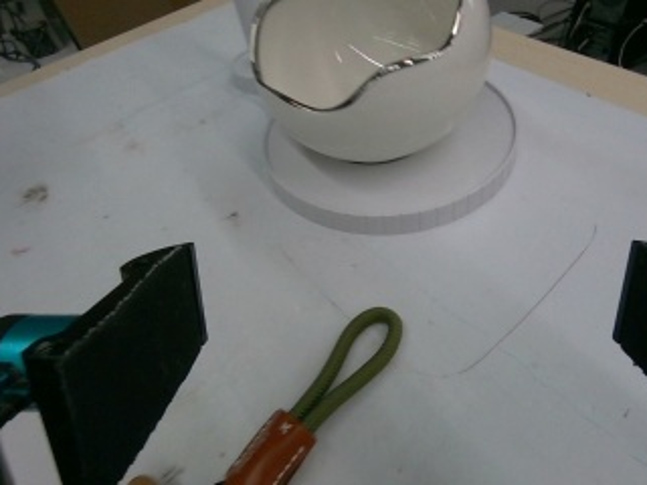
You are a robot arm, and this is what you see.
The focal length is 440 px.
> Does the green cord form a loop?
Yes, it does.
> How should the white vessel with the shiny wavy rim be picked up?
Lift it gently and keep it steady, since it looks breakable and has a smooth, rounded surface.
> the spot at (431,417) or the spot at (607,190) nearer to camera
The spot at (431,417) is closer.
> Estimate the distance from the camera to the bowl seen at (379,81). (Unit: meters) Round it.
Depth: 0.19 m.
> Tell me the distance from the camera to the spot at (63,261). (Unit: meters) Round it.
That's 0.28 m.
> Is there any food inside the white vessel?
No, the part of its inside that can be seen looks empty.
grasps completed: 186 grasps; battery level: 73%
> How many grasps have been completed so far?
186 grasps
